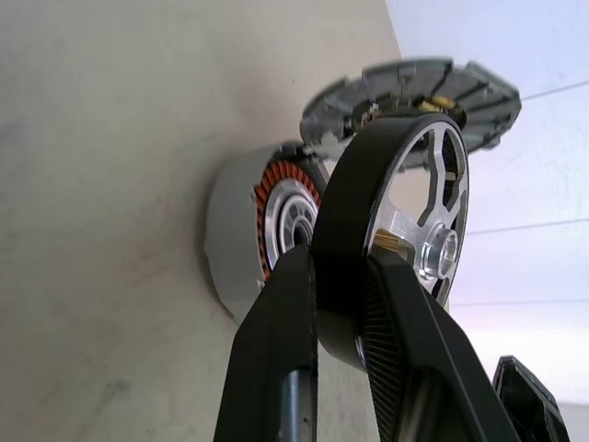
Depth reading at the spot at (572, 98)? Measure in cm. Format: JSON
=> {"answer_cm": 61.9}
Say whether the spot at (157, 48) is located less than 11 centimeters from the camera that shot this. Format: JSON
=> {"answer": false}
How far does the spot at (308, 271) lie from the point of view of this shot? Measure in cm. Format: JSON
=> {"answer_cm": 7.7}
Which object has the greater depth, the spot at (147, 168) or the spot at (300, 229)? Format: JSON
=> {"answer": "spot at (300, 229)"}
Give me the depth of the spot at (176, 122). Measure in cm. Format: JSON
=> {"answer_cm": 14.5}
